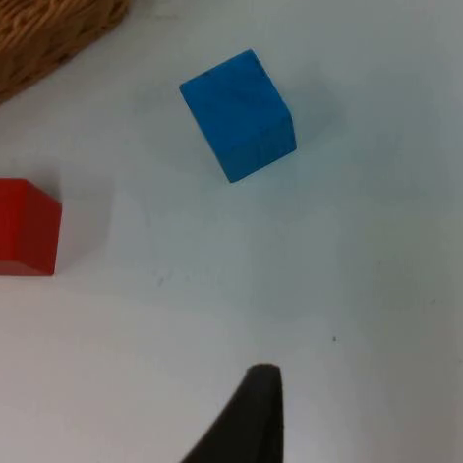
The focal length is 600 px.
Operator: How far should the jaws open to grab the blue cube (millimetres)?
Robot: The blue cube: about 50 mm.
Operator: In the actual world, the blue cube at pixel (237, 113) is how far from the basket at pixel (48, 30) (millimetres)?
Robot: My estimate is 128 mm.
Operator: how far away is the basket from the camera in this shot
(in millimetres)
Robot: The basket sits about 364 mm away.
